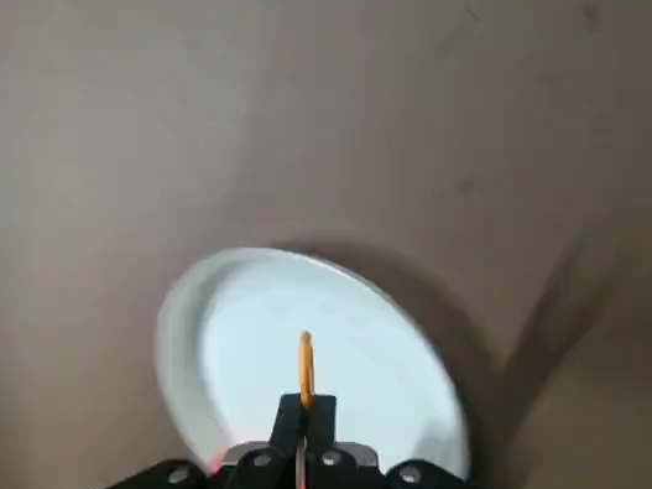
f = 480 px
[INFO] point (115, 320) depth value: 318mm.
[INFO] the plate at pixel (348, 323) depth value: 230mm.
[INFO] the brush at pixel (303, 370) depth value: 155mm.
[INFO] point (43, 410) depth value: 393mm.
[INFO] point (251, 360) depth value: 267mm.
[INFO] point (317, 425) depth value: 127mm.
